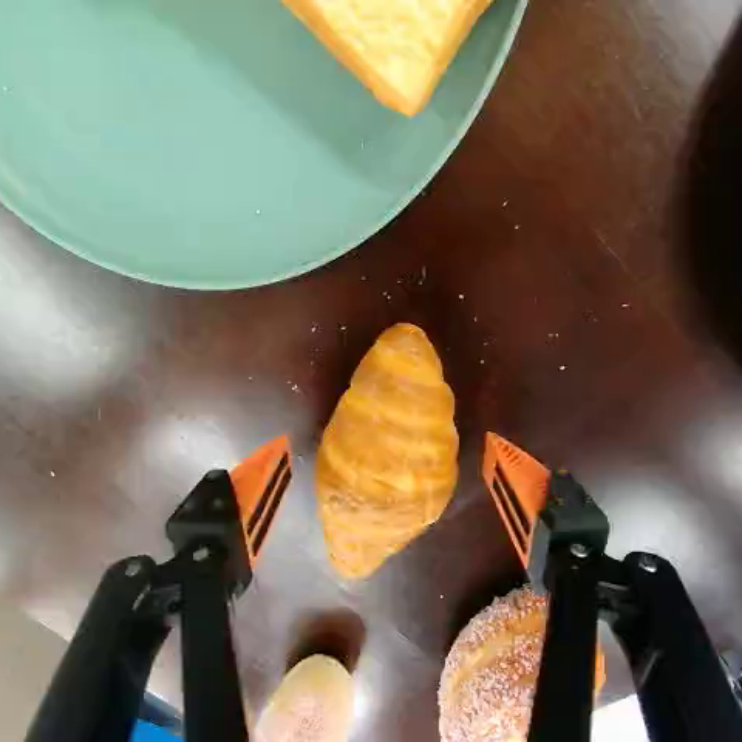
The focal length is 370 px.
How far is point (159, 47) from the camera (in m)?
0.141
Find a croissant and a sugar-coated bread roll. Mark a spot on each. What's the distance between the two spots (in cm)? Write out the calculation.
Croissant: at (388, 470), depth ≈ 15.9 cm
Sugar-coated bread roll: at (308, 710), depth ≈ 23.6 cm
Difference in the image plane ≈ 18.2 cm
Depth difference = 23.6 - 15.9 = 7.7 cm
Total distance = sqrt(difference in the image plane^2 + depth difference^2) = sqrt(18.2^2 + 7.7^2) = 19.8 cm
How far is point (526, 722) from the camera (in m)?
0.183
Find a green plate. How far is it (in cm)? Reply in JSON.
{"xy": [189, 142], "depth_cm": 15.1}
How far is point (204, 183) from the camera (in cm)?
15.7
